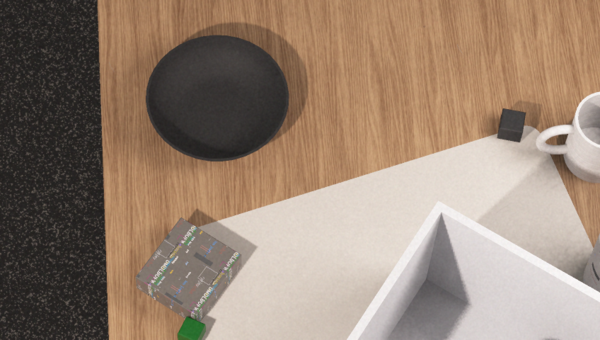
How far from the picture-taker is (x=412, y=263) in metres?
1.862

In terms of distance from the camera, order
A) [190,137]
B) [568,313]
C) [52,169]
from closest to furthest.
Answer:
[568,313] < [190,137] < [52,169]

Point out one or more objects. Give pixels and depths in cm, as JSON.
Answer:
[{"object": "mug", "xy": [579, 140], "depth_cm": 201.5}, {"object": "bowl", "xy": [217, 98], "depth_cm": 209.7}]

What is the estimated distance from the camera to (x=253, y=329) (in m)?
1.984

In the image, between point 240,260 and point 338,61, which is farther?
point 338,61

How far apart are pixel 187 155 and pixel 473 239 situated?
340 millimetres

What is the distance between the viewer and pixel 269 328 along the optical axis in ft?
6.512

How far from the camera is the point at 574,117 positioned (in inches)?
79.38

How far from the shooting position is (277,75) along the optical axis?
2083 mm

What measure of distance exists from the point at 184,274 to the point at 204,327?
0.059 meters

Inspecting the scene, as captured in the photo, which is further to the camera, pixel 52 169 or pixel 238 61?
pixel 52 169

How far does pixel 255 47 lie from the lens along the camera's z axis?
209.1 centimetres

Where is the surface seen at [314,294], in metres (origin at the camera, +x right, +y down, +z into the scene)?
(0.015, 0.130, 2.003)

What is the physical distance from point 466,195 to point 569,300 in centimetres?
23.7

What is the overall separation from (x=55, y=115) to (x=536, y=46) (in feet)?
3.659

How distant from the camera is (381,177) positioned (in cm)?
206.5

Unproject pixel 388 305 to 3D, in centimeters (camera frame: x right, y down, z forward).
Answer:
(8.6, 13.2, 186.4)

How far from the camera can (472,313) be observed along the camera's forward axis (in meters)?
1.996
